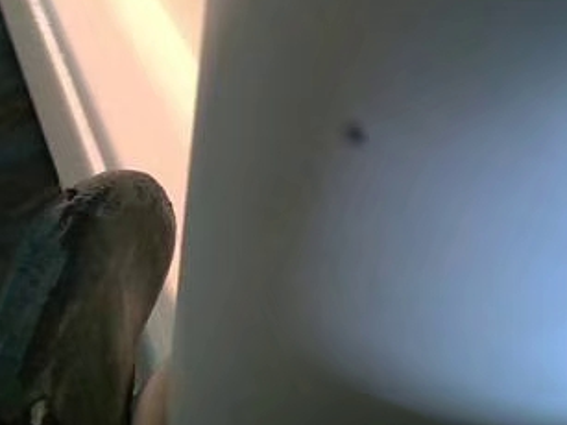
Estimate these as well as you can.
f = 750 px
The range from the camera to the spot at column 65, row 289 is 6.7cm.
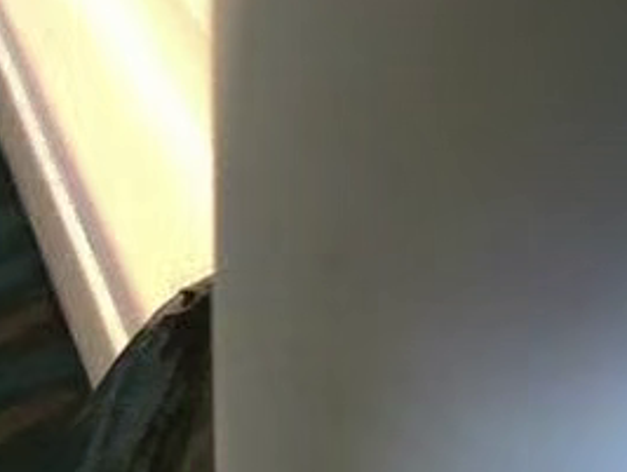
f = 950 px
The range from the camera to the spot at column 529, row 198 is 5.4cm.
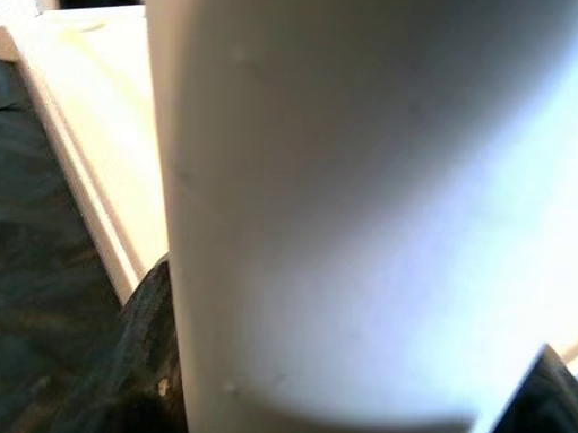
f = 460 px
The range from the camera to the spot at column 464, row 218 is 5.0cm.
